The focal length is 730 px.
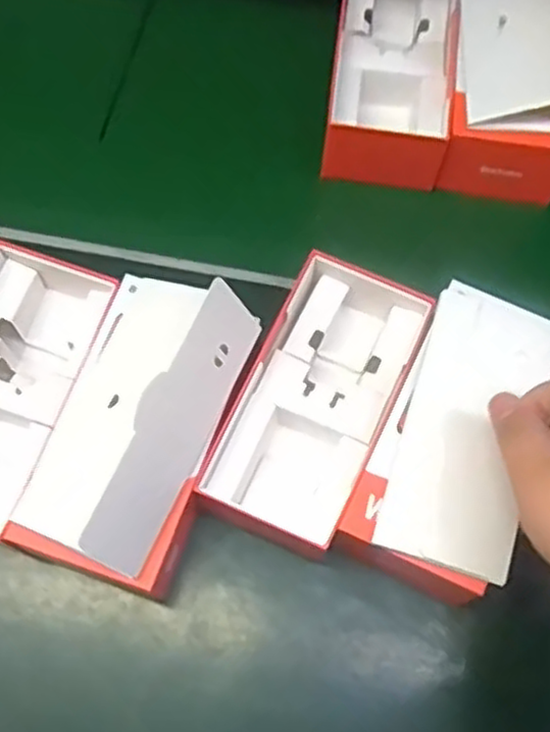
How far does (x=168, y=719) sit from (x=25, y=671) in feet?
0.310

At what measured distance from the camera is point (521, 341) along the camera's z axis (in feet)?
1.491

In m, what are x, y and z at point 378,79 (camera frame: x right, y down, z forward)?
(0.080, -0.217, 0.606)

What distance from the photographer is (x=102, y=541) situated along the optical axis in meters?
0.377

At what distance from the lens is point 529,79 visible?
54.8cm

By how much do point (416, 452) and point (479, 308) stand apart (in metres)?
0.102

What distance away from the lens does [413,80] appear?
1.974 feet

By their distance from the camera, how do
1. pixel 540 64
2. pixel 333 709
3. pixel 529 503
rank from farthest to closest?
1. pixel 540 64
2. pixel 333 709
3. pixel 529 503

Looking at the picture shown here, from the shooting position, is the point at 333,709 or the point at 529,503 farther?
the point at 333,709

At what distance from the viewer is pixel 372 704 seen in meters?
0.413

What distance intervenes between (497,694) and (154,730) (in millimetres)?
211

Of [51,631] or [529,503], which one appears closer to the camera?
[529,503]

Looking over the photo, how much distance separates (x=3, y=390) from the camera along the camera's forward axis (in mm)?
466

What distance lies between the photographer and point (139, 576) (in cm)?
39.9

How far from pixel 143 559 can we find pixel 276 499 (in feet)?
0.405

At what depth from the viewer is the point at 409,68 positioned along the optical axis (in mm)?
600

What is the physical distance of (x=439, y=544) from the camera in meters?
0.400

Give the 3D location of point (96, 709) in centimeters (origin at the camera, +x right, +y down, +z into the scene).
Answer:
(-10.9, 20.9, 42.1)

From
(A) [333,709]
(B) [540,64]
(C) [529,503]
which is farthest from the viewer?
(B) [540,64]

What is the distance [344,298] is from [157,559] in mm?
217

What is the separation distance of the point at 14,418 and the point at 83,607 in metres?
0.126

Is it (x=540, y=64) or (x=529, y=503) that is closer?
(x=529, y=503)

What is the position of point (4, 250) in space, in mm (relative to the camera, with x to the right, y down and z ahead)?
(-176, -72, 496)
